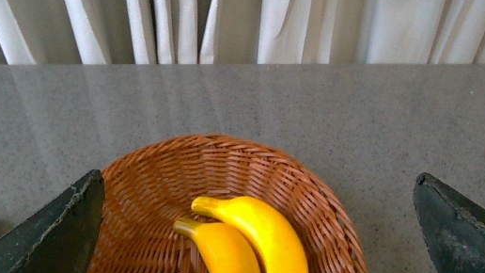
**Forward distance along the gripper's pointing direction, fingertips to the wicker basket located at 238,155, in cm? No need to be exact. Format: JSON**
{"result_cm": 22}

